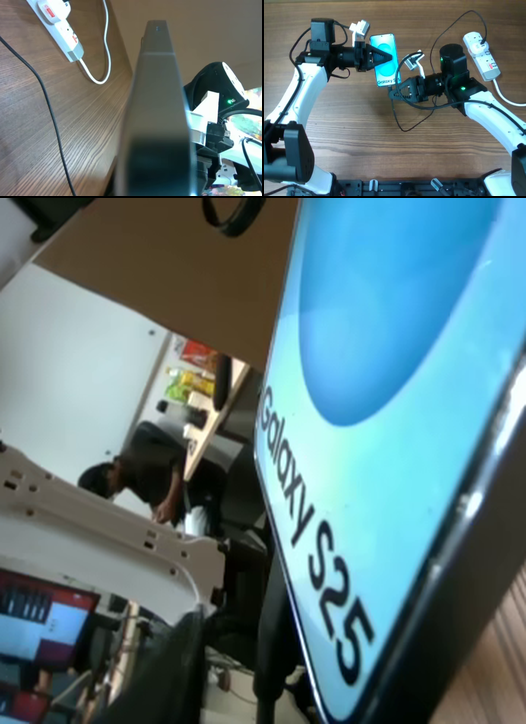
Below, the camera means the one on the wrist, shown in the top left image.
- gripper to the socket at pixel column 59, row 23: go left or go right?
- Left
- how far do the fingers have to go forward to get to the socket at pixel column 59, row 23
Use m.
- 0.360m
